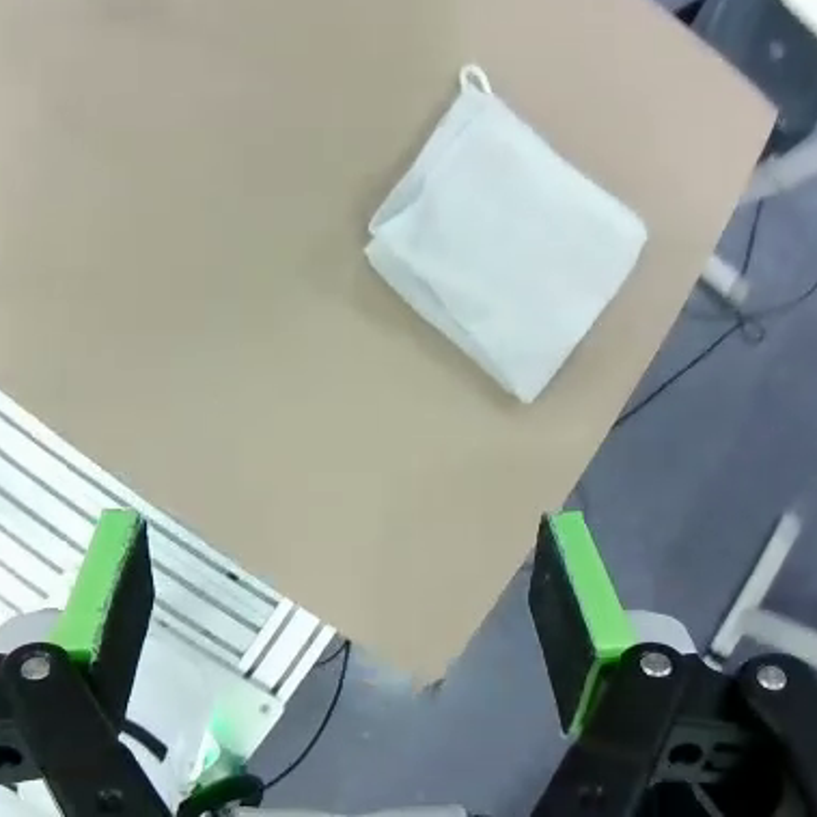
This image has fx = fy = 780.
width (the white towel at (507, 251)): 7 in
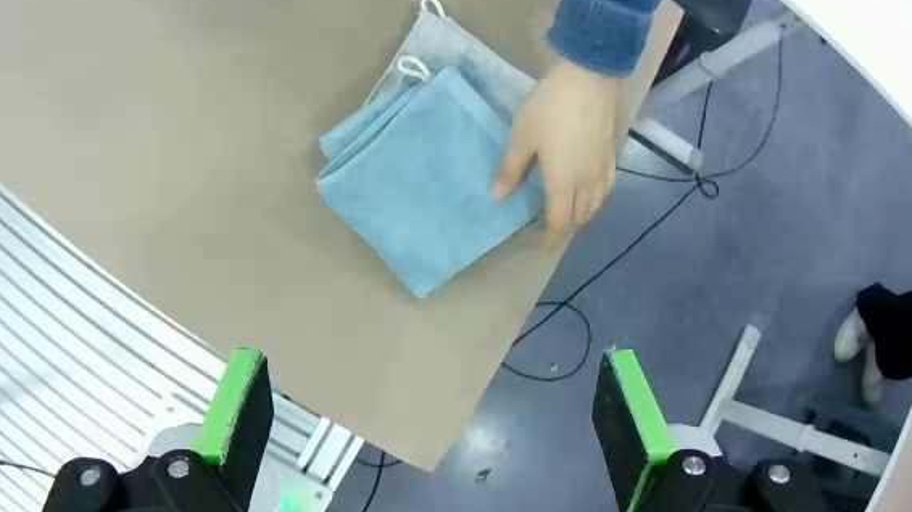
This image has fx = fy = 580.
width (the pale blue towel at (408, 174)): 7 in
